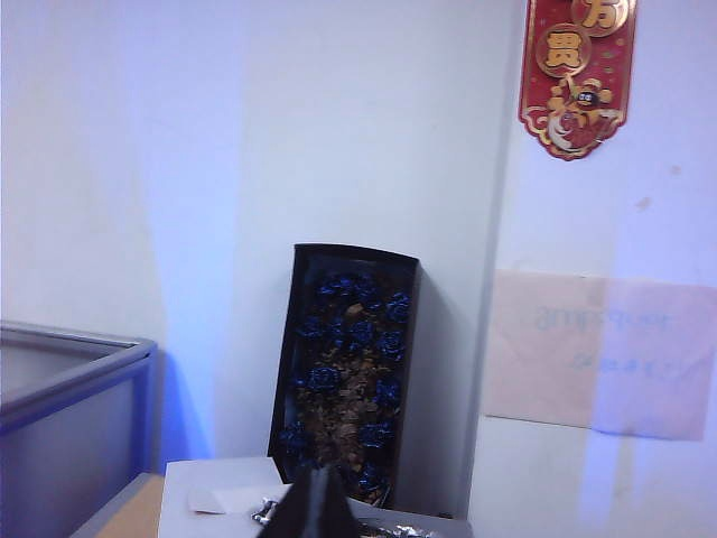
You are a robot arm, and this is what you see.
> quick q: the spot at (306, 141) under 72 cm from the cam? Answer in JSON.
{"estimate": false}
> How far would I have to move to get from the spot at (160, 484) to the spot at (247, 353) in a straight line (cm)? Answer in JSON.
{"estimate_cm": 35.3}
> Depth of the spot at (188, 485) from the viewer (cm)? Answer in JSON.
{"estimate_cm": 67.6}
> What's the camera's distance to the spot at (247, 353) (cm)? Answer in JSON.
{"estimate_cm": 100.6}
